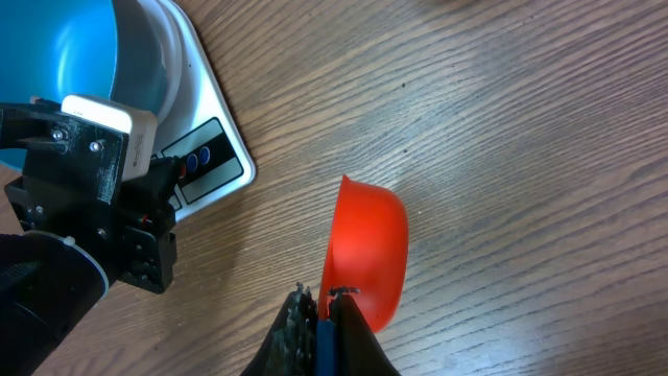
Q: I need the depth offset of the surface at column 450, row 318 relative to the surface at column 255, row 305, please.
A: That's about -50 mm.
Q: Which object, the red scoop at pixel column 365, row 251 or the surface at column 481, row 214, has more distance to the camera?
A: The surface at column 481, row 214 is farther.
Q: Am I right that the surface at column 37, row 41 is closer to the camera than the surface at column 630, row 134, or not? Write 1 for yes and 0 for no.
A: 0
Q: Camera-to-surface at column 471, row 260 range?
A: 255 mm.
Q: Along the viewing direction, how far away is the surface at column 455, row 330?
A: About 260 mm from the camera.
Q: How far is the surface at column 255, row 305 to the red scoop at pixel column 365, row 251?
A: ~223 mm
